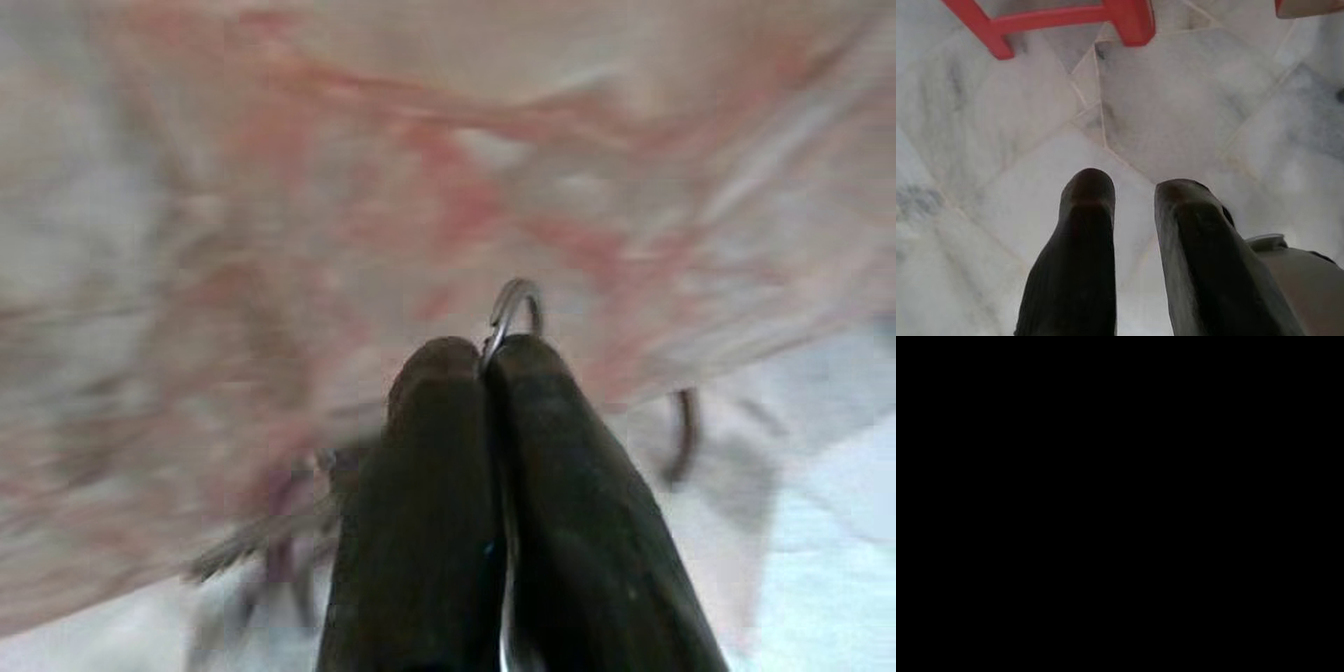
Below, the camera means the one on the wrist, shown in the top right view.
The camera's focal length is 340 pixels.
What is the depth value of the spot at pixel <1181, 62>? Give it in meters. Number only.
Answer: 0.635
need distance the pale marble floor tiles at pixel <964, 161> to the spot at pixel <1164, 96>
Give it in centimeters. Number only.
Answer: 42.7
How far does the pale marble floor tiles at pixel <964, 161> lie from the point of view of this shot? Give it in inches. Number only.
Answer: 27.6
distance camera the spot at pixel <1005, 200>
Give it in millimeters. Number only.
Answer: 686
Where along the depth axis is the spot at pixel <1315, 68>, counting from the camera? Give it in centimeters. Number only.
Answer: 60.3
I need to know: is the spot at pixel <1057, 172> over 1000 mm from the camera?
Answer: No.
